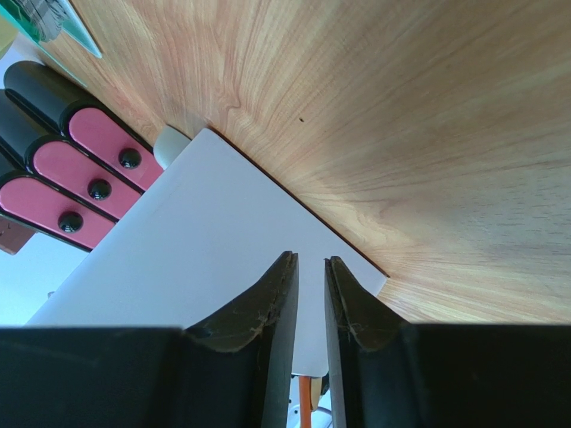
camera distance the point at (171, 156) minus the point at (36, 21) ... 0.115 m.
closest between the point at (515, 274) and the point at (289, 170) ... The point at (515, 274).
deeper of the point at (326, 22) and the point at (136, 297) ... The point at (136, 297).
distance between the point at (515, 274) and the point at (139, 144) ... 0.556 m.
